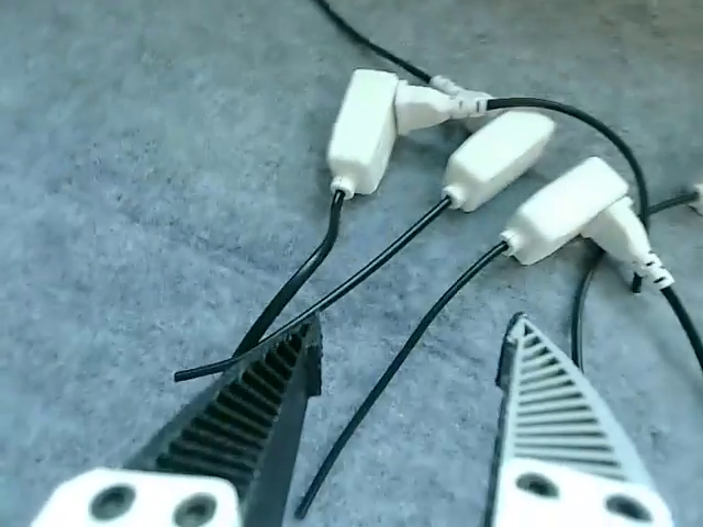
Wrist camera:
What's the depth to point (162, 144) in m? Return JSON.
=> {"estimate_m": 0.230}
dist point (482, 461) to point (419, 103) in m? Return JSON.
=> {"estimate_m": 0.149}
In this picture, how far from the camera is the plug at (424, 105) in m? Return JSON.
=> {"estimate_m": 0.217}
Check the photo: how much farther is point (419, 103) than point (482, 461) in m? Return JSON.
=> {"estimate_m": 0.030}
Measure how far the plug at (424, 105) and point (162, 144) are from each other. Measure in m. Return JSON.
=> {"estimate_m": 0.121}
